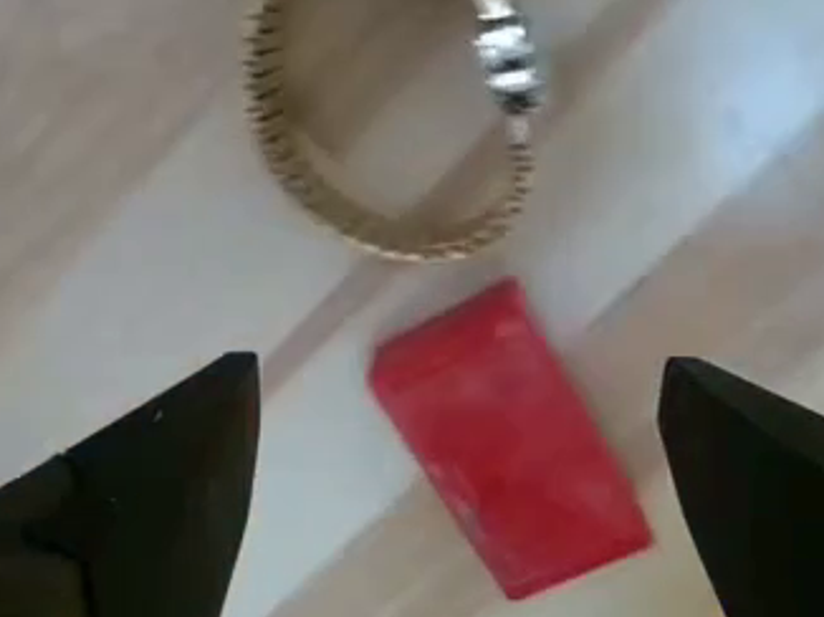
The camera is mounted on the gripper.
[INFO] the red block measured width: 3.4 centimeters
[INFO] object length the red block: 6.1 centimeters
